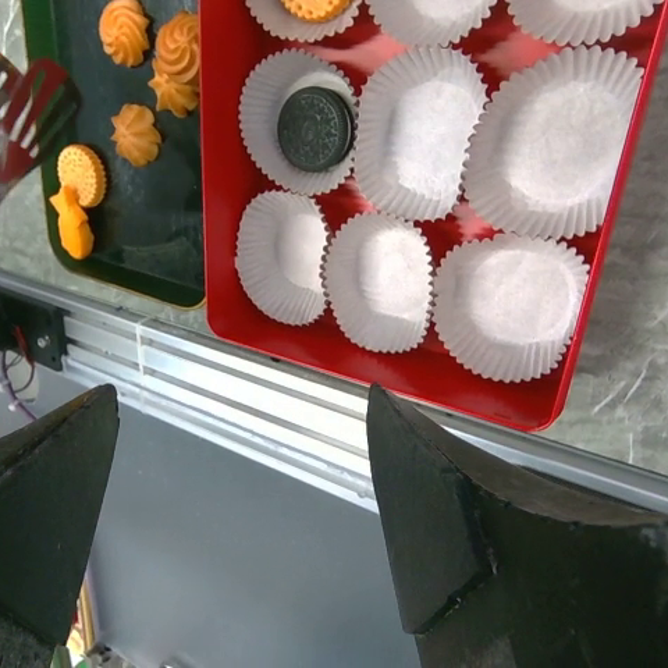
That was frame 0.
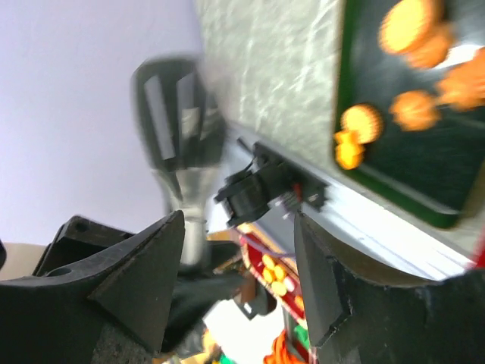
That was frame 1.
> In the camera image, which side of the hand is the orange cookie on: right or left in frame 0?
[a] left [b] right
a
